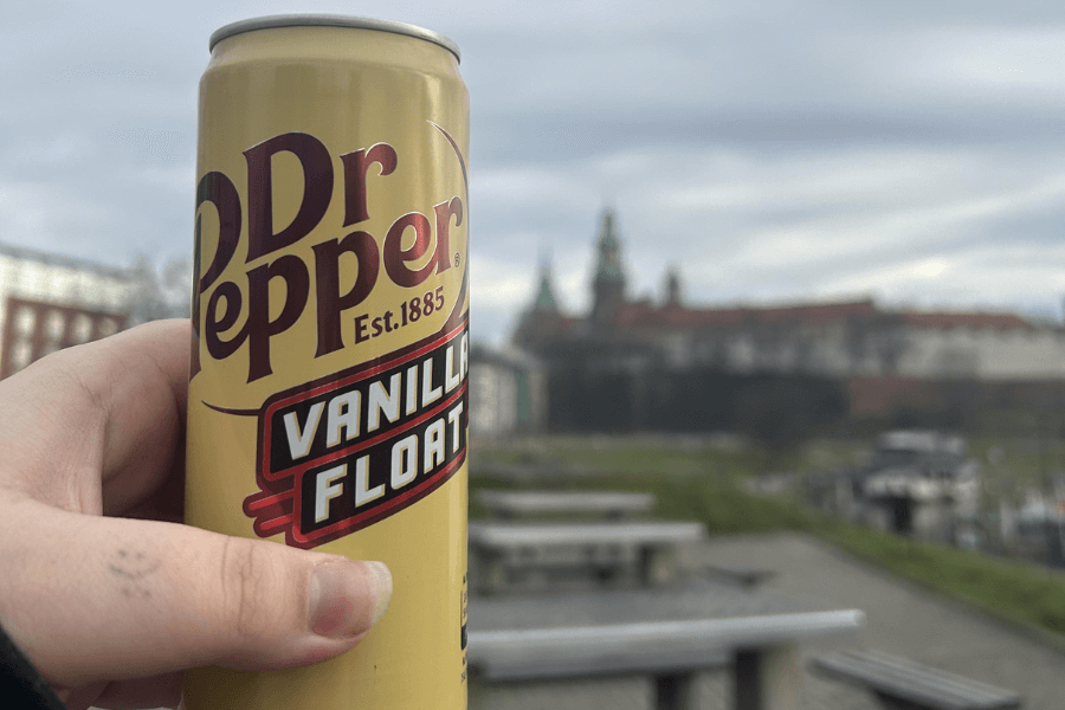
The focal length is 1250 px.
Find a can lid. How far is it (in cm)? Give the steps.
Pixel: (330, 24)
Edges: (219, 28), (456, 45)
Size in pixels = sqrt((456 - 219)^2 + (45 - 28)^2) = 238 px
Physical size: about 5.2 cm
Distance = focal length * physical size / size in pixels = 1250 * 5.2 / 238 = 27.3 cm
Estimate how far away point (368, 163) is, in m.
0.269
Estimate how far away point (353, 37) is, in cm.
27.3
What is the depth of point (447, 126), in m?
0.278
